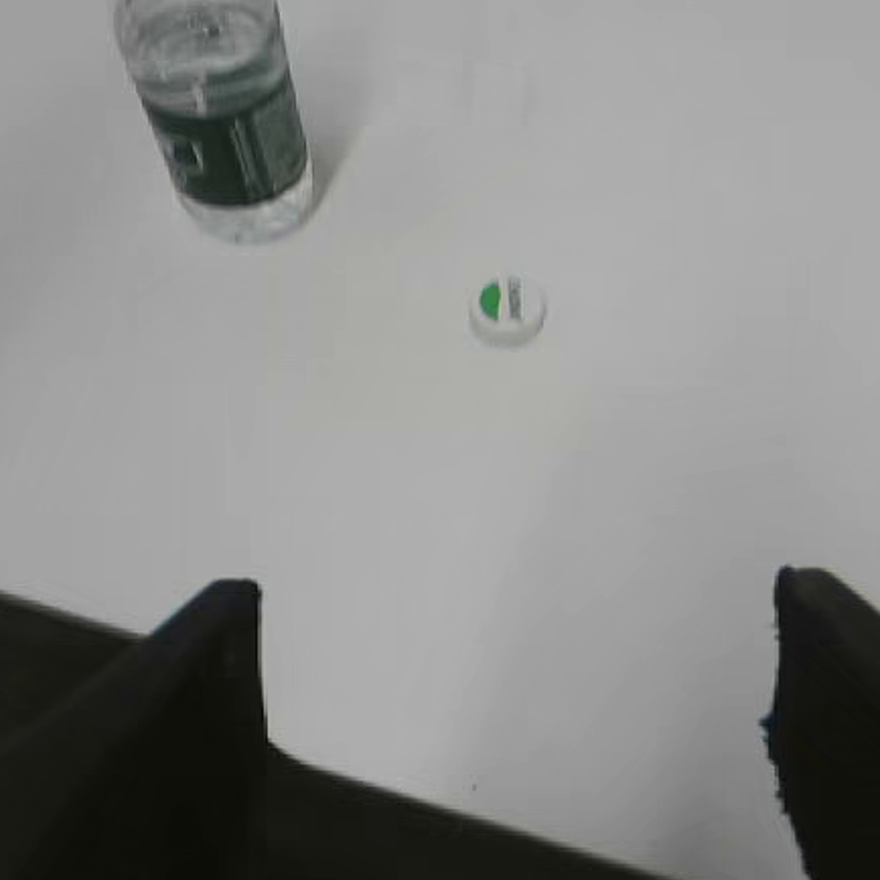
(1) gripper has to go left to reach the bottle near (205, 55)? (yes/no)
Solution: Yes.
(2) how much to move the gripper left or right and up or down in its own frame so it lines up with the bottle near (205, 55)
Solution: You'd move 10.6 cm to the left and 5.2 cm up.
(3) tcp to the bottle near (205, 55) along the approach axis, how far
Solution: It's 28.2 cm.
